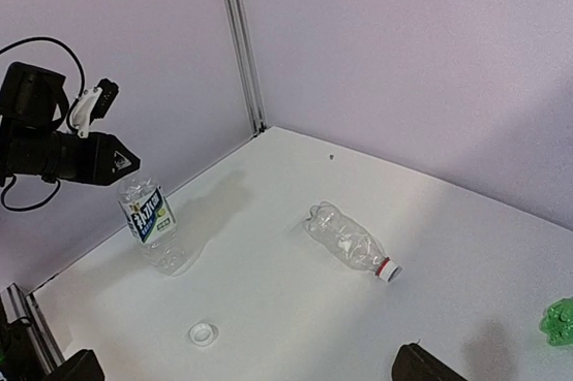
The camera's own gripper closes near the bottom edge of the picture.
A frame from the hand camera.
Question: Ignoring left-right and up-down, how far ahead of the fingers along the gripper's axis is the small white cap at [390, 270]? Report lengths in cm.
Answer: 30.9 centimeters.

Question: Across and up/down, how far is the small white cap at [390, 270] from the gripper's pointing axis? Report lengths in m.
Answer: 0.207 meters to the right, 0.206 meters down.

